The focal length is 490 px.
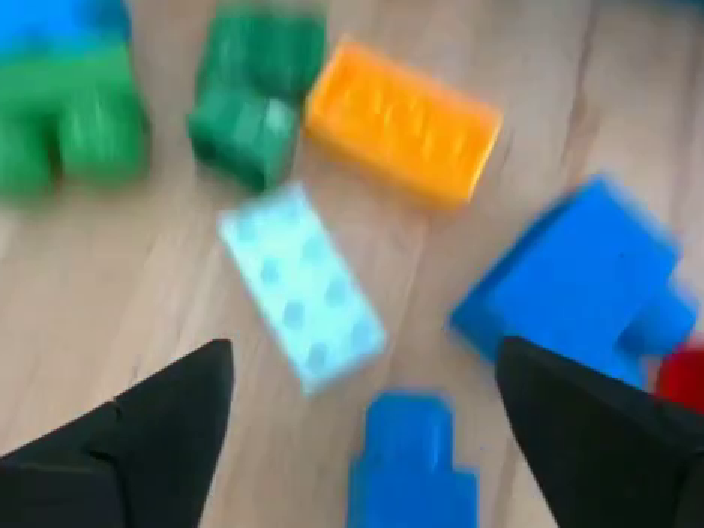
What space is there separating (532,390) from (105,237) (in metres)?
0.151

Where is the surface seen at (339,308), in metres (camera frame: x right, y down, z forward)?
(-0.005, 0.015, 0.170)

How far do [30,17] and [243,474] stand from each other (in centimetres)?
17.0

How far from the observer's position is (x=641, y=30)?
0.801 feet

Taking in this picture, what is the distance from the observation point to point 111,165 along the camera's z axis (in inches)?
6.11

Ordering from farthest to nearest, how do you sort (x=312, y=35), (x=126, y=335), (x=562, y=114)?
(x=562, y=114) → (x=312, y=35) → (x=126, y=335)

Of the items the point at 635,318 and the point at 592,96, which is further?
the point at 592,96

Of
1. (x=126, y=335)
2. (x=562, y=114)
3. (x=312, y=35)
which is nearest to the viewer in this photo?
(x=126, y=335)

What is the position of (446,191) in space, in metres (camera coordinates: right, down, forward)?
(0.033, -0.026, 0.177)

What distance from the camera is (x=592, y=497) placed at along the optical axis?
7.8cm

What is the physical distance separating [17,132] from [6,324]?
6.5 cm

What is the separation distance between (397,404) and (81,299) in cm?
11.5

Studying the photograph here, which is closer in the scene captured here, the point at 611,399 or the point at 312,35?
the point at 611,399

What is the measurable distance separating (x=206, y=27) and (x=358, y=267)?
122 mm

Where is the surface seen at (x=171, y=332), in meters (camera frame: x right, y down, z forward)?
(-0.064, 0.024, 0.168)

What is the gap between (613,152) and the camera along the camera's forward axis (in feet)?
0.730

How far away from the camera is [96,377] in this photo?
160mm

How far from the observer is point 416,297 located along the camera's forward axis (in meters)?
0.188

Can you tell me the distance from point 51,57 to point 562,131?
0.203m

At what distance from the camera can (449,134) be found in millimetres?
184

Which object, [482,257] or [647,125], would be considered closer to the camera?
[482,257]

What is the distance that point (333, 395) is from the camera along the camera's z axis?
173 millimetres

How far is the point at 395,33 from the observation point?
0.219 metres
